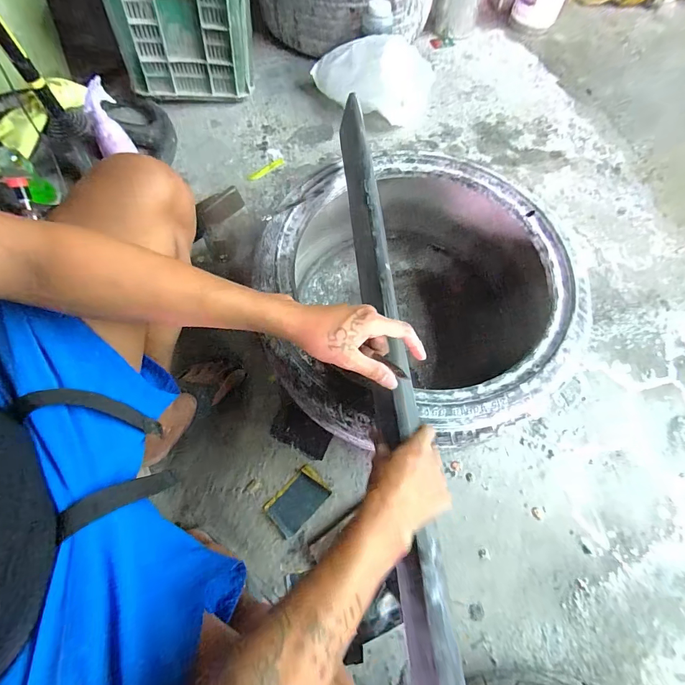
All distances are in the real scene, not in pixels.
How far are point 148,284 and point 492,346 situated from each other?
669 millimetres

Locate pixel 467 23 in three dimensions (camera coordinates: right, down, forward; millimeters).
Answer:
(426, -1084, 1261)

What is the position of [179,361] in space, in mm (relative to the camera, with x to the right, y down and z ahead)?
(-315, 37, 716)

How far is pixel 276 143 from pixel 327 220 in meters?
0.364

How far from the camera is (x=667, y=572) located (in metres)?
0.654

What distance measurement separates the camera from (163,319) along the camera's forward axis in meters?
0.386

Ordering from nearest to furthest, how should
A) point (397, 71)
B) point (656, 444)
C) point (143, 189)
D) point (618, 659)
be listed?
point (143, 189), point (618, 659), point (656, 444), point (397, 71)

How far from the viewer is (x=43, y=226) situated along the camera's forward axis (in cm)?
30.9

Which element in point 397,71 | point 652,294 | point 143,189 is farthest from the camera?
point 397,71

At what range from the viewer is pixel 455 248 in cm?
88.4

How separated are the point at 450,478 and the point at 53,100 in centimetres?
125.8

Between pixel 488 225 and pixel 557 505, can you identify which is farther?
pixel 488 225

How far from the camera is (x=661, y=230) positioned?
0.967 metres

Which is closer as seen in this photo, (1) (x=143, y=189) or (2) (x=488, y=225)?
(1) (x=143, y=189)

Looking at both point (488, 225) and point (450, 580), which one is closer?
point (450, 580)

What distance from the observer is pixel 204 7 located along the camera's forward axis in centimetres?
89.6

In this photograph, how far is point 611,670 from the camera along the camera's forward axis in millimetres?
599

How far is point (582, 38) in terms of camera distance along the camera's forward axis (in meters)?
1.312

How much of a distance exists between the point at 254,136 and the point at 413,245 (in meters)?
0.582

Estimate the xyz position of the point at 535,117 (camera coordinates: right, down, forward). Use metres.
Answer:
(0.590, -0.687, 1.133)

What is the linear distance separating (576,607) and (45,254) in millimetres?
898

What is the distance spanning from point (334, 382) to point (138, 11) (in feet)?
3.417

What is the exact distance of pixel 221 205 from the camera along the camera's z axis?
91.0 centimetres
